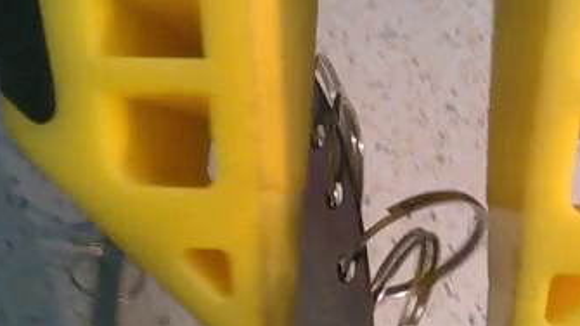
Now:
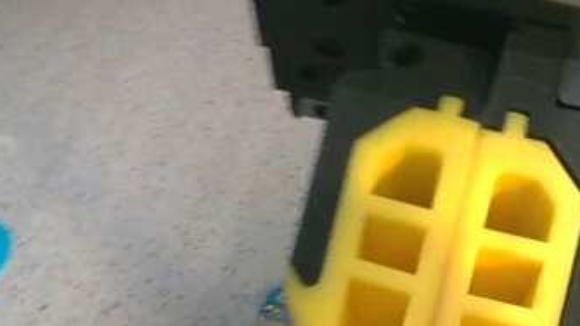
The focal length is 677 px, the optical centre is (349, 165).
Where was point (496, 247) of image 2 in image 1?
moved
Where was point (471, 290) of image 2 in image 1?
moved
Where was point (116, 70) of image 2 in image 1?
out of view
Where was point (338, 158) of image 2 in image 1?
moved
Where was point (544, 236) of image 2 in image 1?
moved
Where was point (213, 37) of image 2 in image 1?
out of view
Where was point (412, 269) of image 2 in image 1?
moved
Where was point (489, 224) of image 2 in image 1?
moved
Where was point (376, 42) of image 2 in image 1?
moved
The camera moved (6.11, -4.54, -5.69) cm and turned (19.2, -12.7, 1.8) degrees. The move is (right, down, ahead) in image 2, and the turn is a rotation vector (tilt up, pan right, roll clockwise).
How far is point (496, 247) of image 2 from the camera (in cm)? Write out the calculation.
Match in image 1: it moved, so can't triangulate
Estimated depth ≈ 10.7 cm
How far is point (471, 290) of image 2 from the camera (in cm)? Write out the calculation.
Match in image 1: it moved, so can't triangulate
Estimated depth ≈ 11.4 cm
